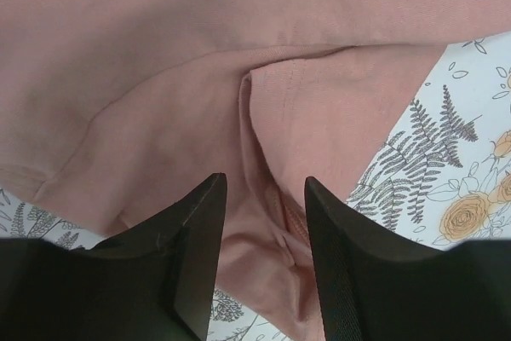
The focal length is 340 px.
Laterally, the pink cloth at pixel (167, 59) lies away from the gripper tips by 0.039 m to the left.
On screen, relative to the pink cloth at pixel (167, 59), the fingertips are lower.
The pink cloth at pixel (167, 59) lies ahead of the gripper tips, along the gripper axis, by 0.030 m.
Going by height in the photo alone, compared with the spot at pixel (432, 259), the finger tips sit higher.
